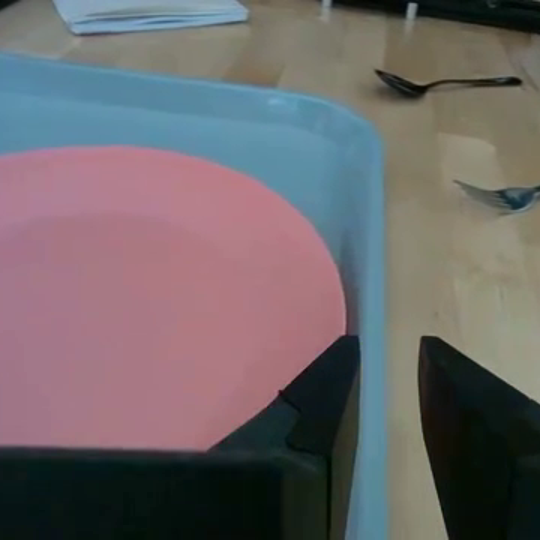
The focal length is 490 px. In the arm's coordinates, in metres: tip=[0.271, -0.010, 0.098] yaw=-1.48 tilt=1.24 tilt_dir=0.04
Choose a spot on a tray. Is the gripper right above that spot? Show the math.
Tray: at (362, 197)
Spot straight below the gripper: (335, 537)
Offset right in the picture ≈ 0.008 m
Offset up in the picture ≈ 0.178 m
Picture right, in the arm's axes = (cos(yaw), sin(yaw)) = (cos(-1.48), sin(-1.48)) = (0.091, -0.996)
Picture up, in the arm's axes = (-sin(yaw), cos(yaw)) = (0.996, 0.091)
Move = offset right · picture right + offset up · picture up = 0.008 · (0.091, -0.996) + 0.178 · (0.996, 0.091) = (0.178, 0.008) m
Target = tip + move = (0.271, -0.010) + (0.178, 0.008) = (0.449, -0.002) m
Distance to move = √(0.178² + 0.008²) = 0.178 m
Lined up (within 0.02 m)? 0.178 ≥ 0.02, so no
